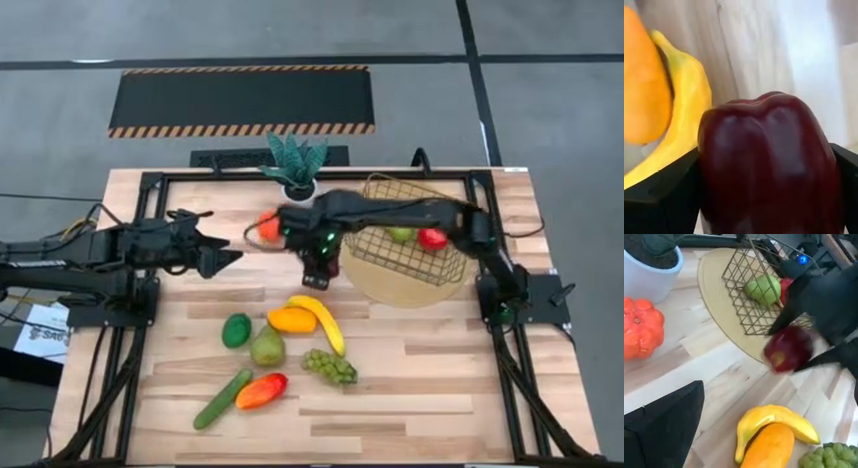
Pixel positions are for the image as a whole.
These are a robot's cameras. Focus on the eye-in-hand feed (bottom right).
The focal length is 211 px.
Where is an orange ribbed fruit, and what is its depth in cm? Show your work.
Location: (629, 326)
Edges: (628, 298), (628, 359)
Size in the image = 359 − 298 = 61 px
Physical size ≈ 7.2 cm
Depth = focal length × physical size ÷ size in the image = 211 × 7.2 ÷ 61 = 24.9 cm
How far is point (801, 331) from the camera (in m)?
0.272
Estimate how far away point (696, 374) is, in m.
0.330
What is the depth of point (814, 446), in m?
0.424
